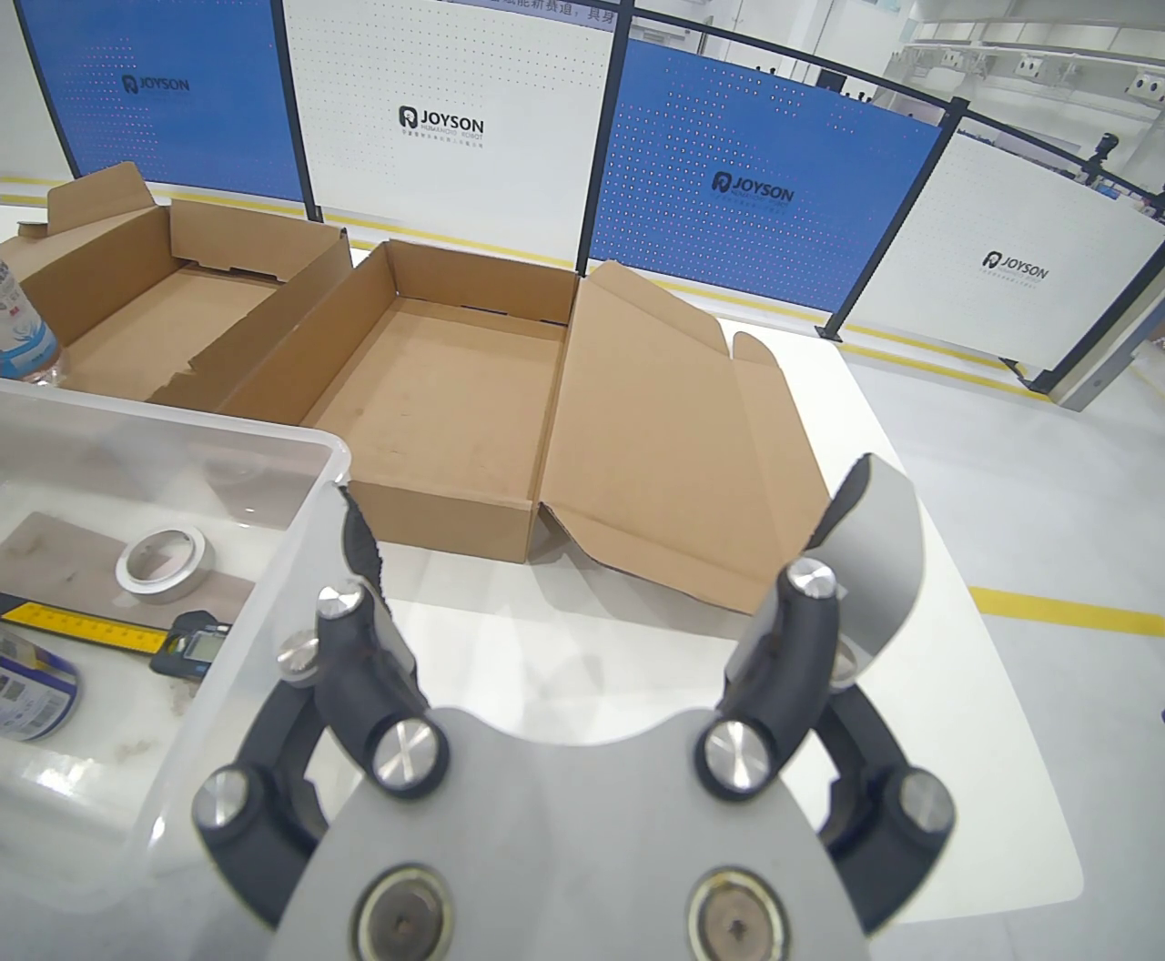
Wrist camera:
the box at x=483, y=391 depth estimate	42 cm
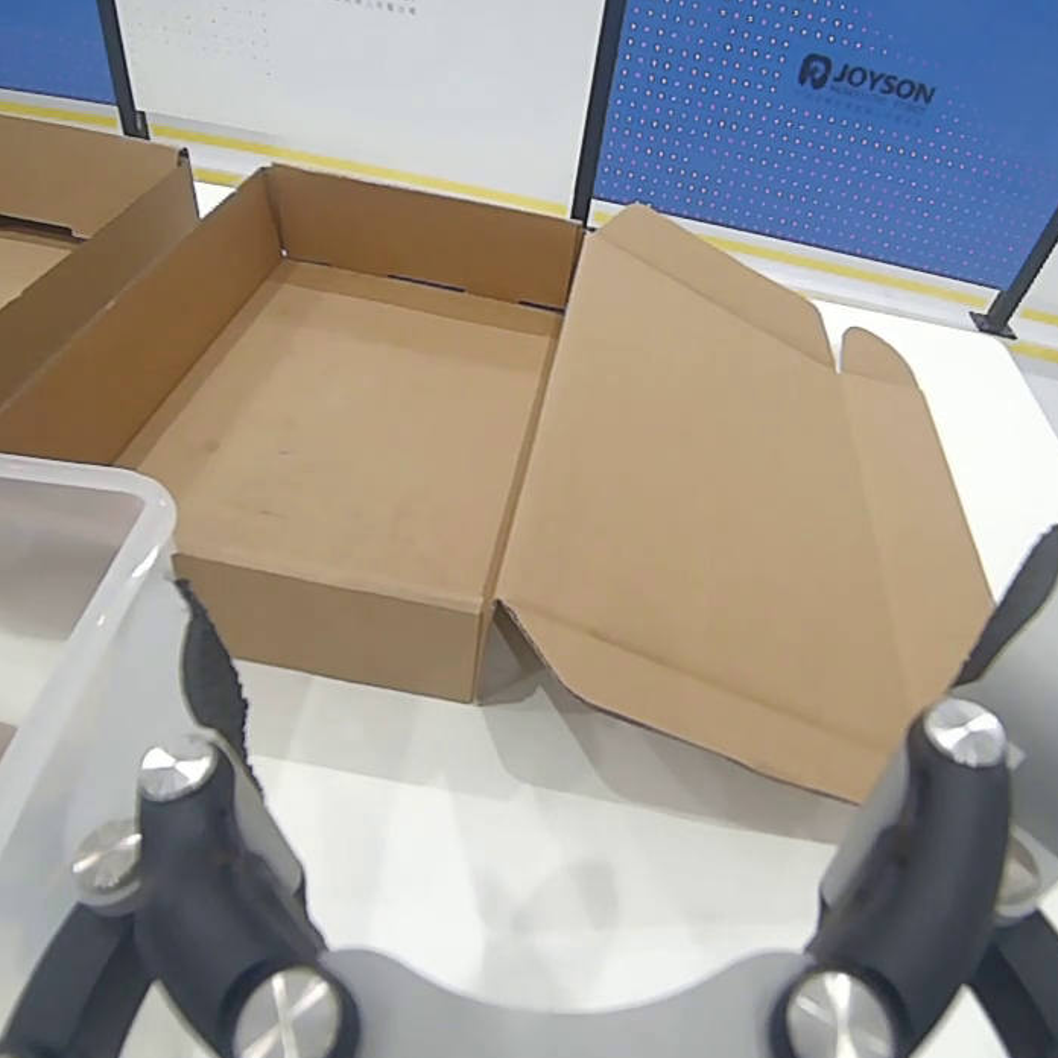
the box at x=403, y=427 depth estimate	41 cm
